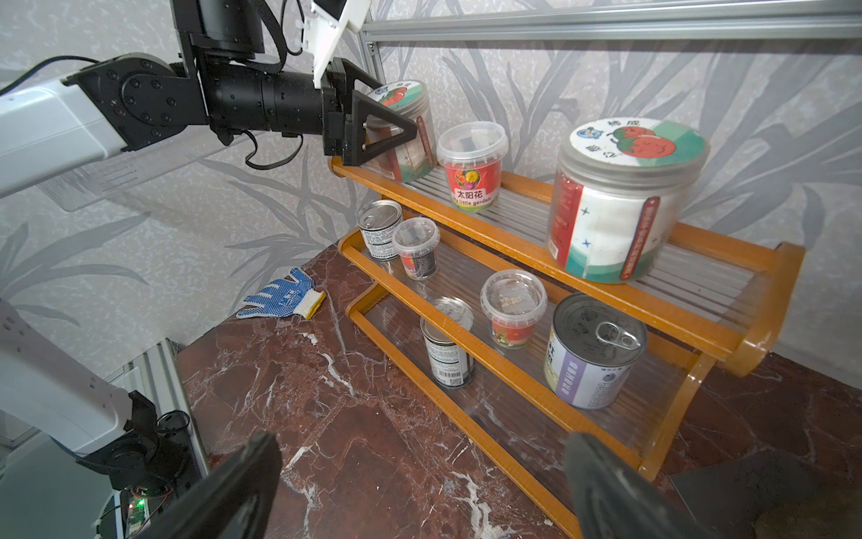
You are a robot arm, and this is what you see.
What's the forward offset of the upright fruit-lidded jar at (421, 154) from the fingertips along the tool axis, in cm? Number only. 32.7
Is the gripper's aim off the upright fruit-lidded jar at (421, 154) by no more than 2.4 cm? nope
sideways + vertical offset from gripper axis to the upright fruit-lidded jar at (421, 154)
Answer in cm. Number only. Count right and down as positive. [-0.3, -4.2]
